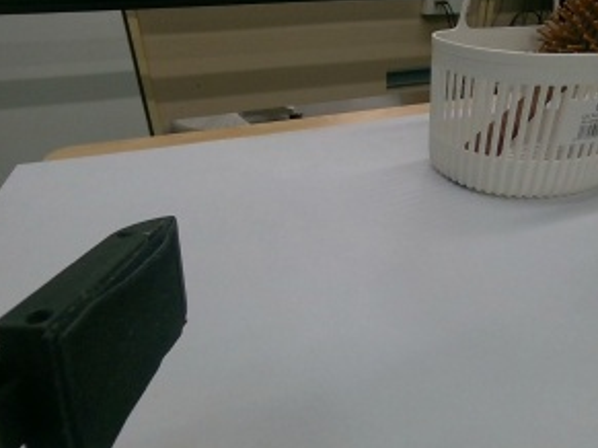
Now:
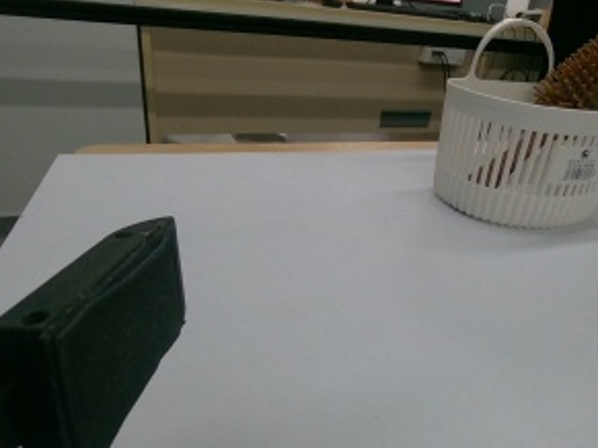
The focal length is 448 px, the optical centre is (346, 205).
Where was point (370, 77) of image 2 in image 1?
[372, 36]
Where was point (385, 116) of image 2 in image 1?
[392, 77]
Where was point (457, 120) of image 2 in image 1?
[447, 80]
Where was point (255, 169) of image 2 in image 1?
[232, 158]
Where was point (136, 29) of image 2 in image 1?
[121, 15]
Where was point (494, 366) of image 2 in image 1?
[496, 387]
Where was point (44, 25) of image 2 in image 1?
[28, 21]
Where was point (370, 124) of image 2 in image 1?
[379, 87]
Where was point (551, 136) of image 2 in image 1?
[559, 89]
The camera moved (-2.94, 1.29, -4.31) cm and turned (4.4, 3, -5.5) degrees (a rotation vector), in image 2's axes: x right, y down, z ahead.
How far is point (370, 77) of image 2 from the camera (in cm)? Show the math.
Same point in image 1: (372, 36)
Lens distortion: small
Without the rotation = (372, 36) rotated by (-4.4, -3, 5.5) degrees = (362, 77)
Disparity in x = 362 - 370 = -8 px, too small to triangulate
Depth by eye: about 158.2 cm
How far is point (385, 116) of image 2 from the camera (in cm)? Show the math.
Same point in image 1: (392, 77)
Lens distortion: small
Without the rotation = (392, 77) rotated by (-4.4, -3, 5.5) degrees = (378, 118)
Disparity in x = 378 - 385 = -7 px, too small to triangulate
Depth by eye: about 167.4 cm
